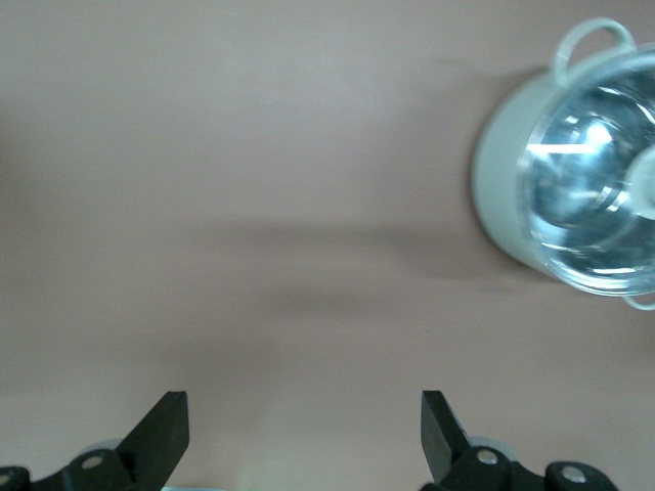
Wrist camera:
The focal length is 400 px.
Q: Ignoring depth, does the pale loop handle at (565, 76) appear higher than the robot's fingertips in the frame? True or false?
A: True.
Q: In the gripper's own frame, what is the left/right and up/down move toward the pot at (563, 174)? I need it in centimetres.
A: Right by 28.6 cm; up by 12.5 cm.
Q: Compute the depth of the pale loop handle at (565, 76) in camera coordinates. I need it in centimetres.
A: Roughly 39.2 cm.
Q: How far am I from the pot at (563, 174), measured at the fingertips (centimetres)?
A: Roughly 44.4 cm.
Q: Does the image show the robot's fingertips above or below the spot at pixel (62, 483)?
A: Above.
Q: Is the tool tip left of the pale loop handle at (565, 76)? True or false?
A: True.
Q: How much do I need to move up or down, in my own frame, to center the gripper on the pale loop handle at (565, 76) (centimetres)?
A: Up by 21.5 cm.
